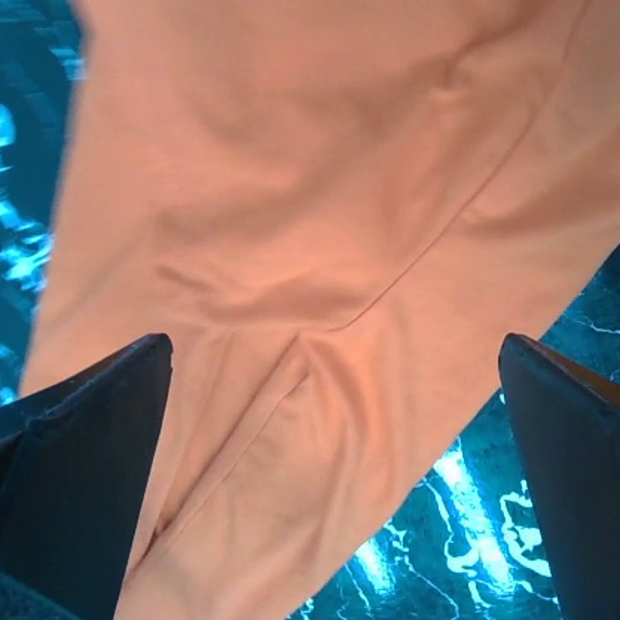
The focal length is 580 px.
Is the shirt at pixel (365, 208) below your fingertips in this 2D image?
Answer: no
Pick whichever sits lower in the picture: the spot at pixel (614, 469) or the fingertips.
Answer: the spot at pixel (614, 469)
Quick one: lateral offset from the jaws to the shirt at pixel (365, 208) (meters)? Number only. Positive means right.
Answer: +0.012
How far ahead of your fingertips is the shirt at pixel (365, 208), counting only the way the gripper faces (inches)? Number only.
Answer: 3.7
